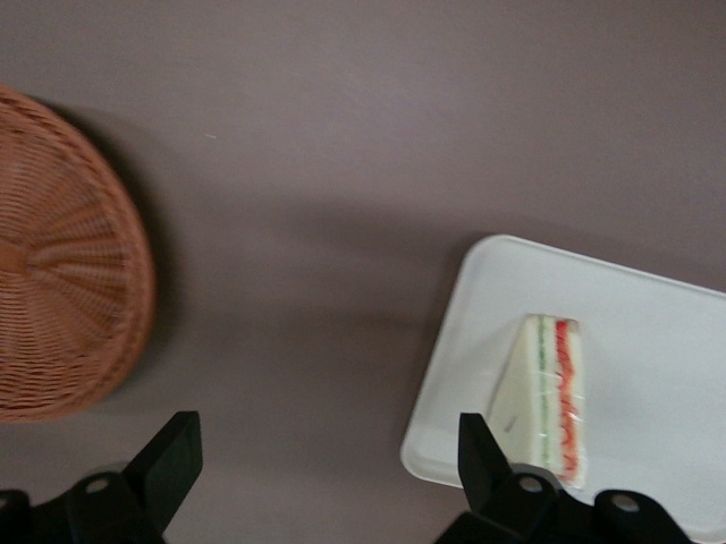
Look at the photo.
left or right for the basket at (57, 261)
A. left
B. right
A
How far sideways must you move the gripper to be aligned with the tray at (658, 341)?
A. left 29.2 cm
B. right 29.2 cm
B
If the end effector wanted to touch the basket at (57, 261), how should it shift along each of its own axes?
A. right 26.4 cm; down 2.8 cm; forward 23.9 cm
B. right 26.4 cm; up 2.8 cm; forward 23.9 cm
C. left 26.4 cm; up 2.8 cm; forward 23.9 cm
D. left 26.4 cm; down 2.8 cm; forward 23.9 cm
C
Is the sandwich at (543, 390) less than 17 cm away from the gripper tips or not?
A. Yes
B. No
B
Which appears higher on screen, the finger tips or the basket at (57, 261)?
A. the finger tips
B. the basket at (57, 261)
B
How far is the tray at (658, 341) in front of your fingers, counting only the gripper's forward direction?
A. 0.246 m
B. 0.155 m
A
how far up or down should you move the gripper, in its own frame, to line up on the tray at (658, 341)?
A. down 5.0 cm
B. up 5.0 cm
A
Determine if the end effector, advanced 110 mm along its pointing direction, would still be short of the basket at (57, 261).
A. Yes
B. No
A
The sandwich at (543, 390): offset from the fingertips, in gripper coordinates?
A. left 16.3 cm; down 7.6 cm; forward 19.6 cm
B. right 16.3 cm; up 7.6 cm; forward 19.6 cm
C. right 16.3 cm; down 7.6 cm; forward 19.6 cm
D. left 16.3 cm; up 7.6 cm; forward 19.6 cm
C
